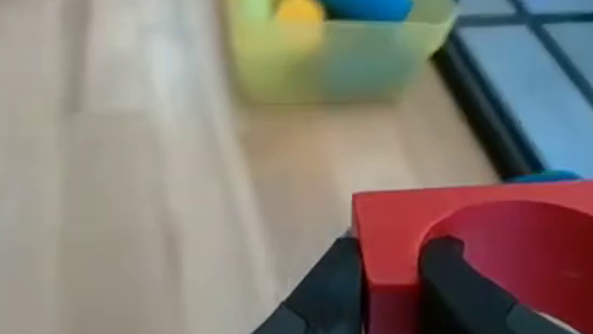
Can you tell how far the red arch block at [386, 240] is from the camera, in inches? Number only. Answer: 3.8
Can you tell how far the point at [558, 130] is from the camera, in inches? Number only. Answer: 64.4
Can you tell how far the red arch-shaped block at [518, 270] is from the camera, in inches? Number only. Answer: 4.4
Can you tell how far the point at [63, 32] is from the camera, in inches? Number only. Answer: 13.4
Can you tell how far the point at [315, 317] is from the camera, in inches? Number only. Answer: 2.7
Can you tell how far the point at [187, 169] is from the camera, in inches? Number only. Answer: 11.2
